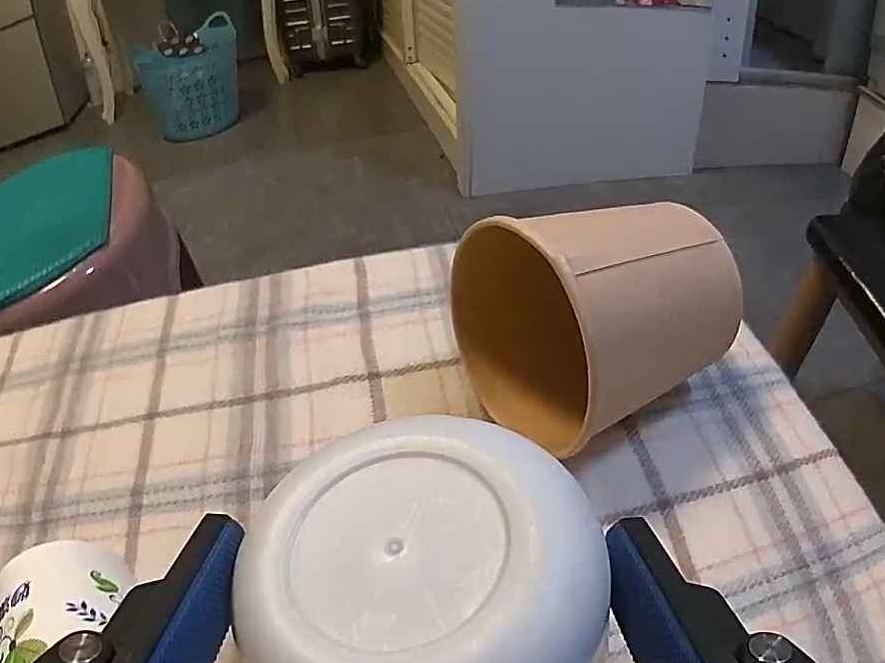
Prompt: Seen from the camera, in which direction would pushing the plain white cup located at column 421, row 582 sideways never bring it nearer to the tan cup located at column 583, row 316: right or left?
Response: left

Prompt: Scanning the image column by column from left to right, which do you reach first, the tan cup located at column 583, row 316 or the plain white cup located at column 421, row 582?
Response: the plain white cup

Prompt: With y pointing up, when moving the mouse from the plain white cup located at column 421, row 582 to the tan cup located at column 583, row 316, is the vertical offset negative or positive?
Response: positive

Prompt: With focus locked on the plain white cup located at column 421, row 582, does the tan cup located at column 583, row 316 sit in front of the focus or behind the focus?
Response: behind the focus

